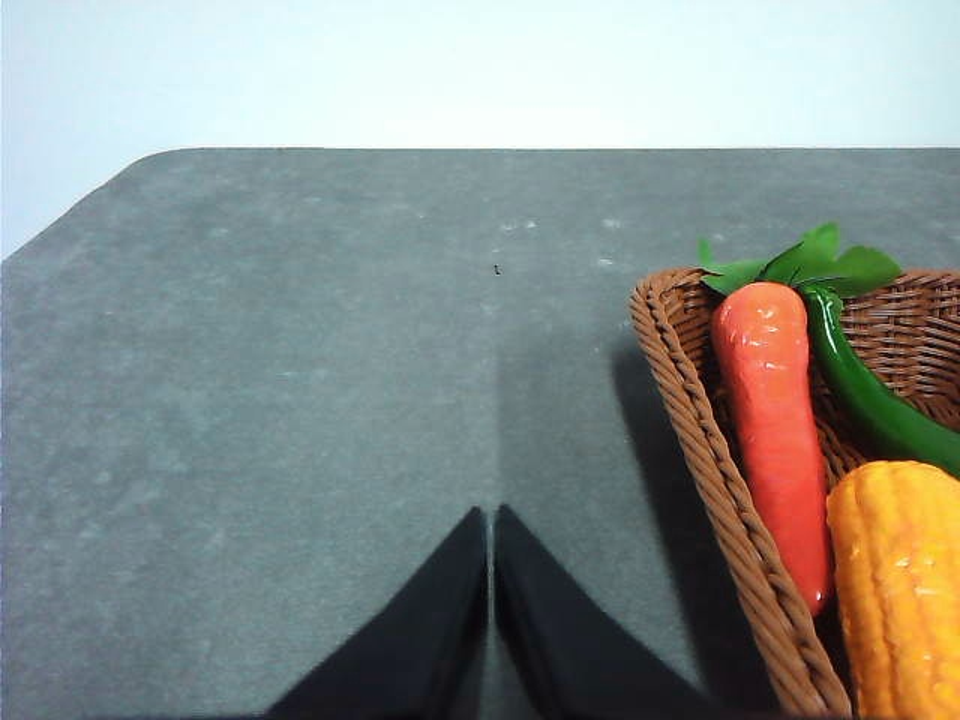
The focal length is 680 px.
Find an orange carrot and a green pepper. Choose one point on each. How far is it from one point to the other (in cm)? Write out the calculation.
Orange carrot: at (761, 345), depth ≈ 28.3 cm
Green pepper: at (902, 434), depth ≈ 28.0 cm
Gap in the image plane ≈ 6.7 cm
Depth gap = 28.3 - 28.0 = 0.3 cm
Straight-line distance = √(gap in the image plane² + depth gap²) = √(6.7² + 0.3²) = 6.7 cm
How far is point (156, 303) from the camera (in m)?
0.432
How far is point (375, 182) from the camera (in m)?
0.638
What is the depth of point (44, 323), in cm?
41.1
